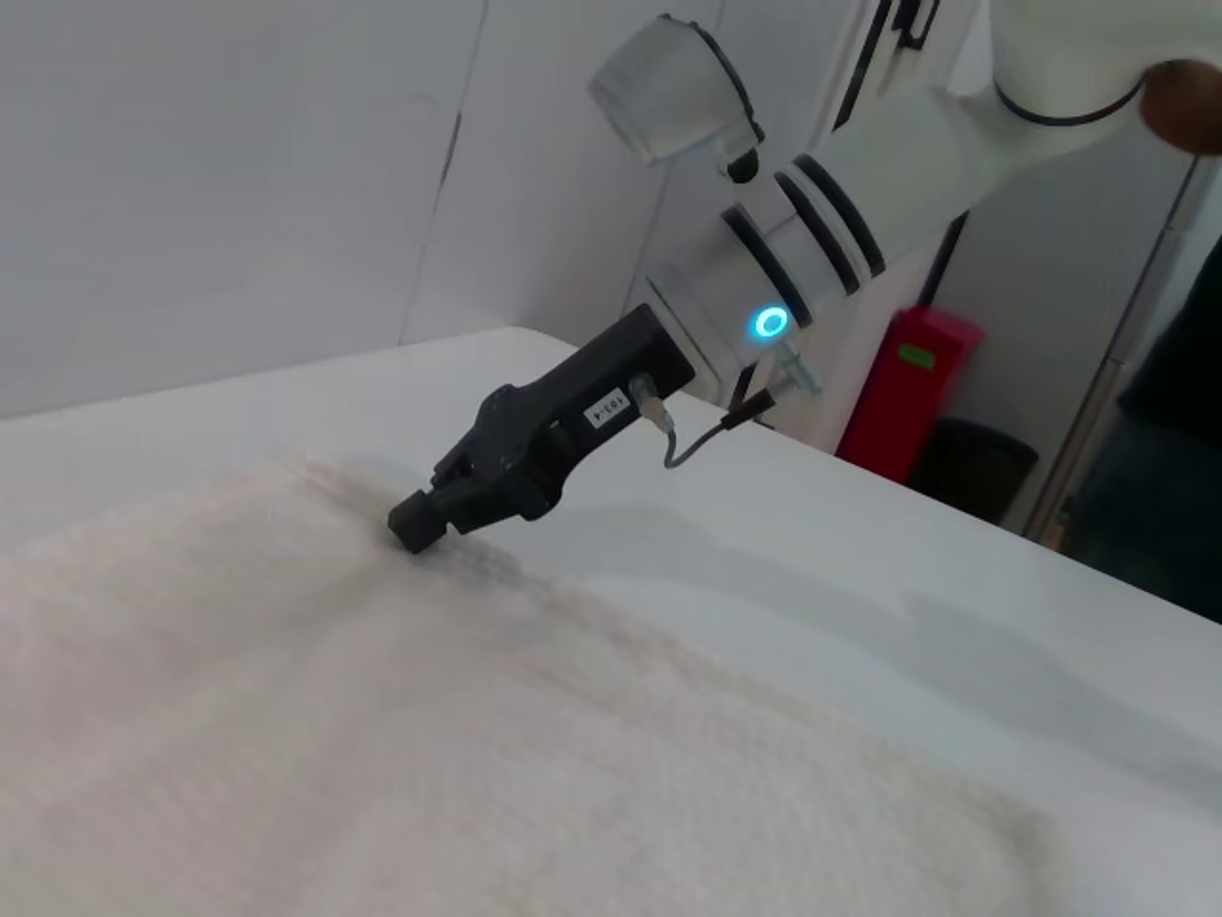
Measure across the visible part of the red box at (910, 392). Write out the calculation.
Actual size ≈ 17.4 cm
Endpoints: (871, 373), (942, 409)
Size in pixels = √((942 - 871)² + (409 - 373)²) = 80 px
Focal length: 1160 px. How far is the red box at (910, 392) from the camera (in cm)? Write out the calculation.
Distance from the camera = focal length × actual size / size in pixels = 1160 × 17.4 / 80 = 252.3 cm
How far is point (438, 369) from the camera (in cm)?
77.7
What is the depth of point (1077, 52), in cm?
41.8
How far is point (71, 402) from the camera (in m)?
0.554
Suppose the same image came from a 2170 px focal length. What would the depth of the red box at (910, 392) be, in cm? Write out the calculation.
Distance from the camera = focal length × actual size / size in pixels = 2170 × 17.4 / 80 = 472.0 cm
